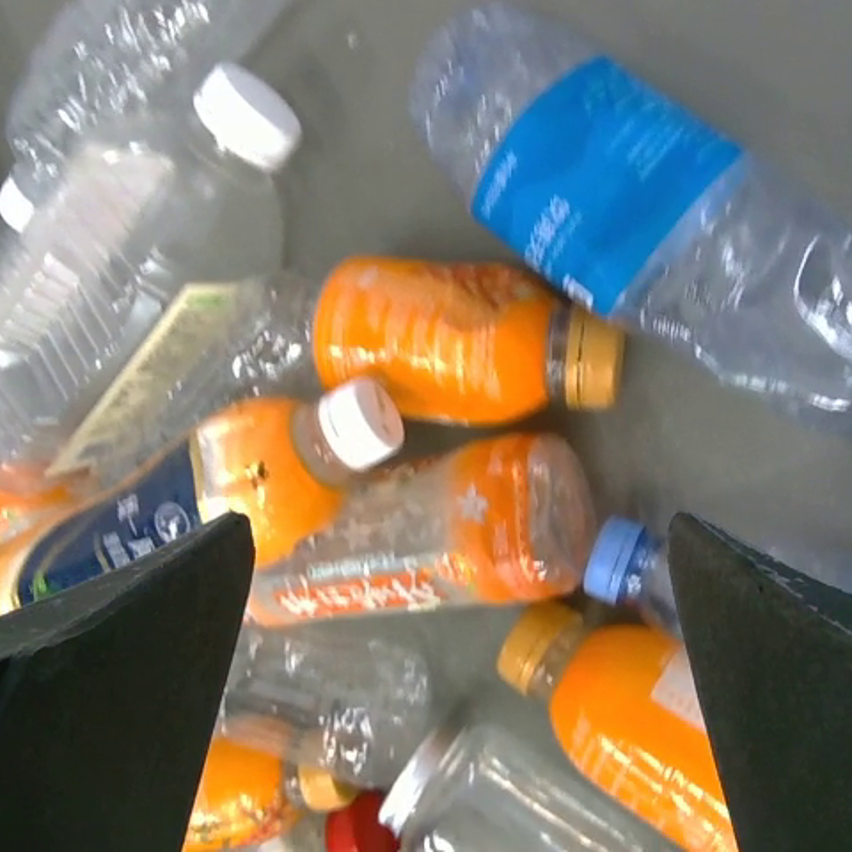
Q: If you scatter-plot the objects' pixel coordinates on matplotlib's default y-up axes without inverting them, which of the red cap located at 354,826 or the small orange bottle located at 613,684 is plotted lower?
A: the small orange bottle
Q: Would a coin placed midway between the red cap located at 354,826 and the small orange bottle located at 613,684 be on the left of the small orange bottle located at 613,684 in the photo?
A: yes
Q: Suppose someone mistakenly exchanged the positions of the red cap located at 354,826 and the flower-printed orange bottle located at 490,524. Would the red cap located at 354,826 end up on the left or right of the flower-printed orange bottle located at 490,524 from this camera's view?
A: right
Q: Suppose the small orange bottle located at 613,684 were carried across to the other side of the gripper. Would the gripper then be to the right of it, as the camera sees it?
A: yes
